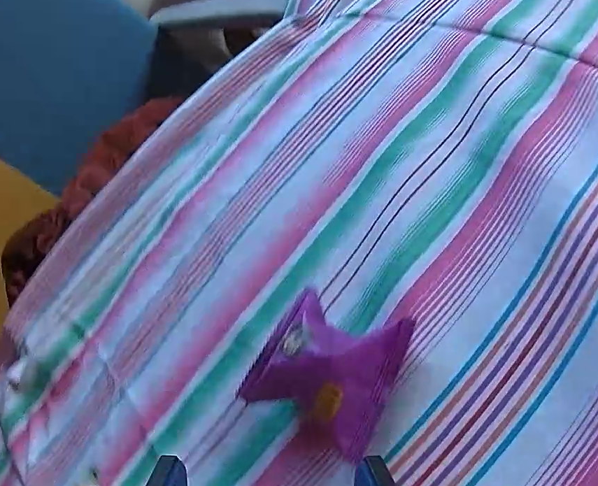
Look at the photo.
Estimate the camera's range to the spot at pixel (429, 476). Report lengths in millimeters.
Its depth is about 134 millimeters.
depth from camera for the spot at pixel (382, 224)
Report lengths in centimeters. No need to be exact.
Estimated at 20 centimeters.
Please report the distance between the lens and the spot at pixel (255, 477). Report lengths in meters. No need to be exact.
I'd say 0.17 meters.
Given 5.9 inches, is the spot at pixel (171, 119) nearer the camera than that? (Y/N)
N
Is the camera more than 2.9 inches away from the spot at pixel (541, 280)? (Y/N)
Y
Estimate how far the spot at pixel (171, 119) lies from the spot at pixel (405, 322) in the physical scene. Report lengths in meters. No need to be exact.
They're about 0.30 meters apart.
